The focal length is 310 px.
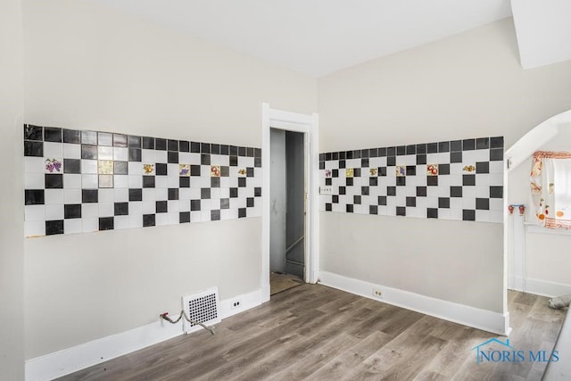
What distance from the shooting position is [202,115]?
269cm

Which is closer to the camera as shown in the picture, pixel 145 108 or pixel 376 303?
pixel 145 108

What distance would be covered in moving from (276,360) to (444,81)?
8.72 feet

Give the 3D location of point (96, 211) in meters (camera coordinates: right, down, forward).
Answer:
(-1.29, 0.15, 2.12)

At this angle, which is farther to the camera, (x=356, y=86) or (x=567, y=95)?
(x=356, y=86)

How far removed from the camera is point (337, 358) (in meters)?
2.14

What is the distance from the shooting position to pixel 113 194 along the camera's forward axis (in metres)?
2.19

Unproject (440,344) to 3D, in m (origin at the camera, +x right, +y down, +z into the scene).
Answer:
(1.15, 1.15, 2.30)

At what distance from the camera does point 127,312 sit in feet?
7.38

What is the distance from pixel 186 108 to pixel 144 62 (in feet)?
1.45

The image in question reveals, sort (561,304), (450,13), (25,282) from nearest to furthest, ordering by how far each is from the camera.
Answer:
(25,282), (450,13), (561,304)

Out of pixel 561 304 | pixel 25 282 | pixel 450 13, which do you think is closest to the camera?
pixel 25 282

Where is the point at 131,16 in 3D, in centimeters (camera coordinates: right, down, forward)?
(-114, -129, 229)

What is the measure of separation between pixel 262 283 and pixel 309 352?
1027 mm

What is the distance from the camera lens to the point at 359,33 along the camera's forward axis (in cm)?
263

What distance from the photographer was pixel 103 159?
7.02 ft

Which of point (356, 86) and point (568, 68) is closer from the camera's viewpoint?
point (568, 68)

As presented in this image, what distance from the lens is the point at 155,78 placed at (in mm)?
2412

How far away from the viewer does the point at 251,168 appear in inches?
120

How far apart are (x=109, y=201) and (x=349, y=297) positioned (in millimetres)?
2438

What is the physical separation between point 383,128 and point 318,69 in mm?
994

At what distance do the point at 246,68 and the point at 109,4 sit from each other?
122cm

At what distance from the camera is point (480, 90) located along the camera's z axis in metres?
2.54
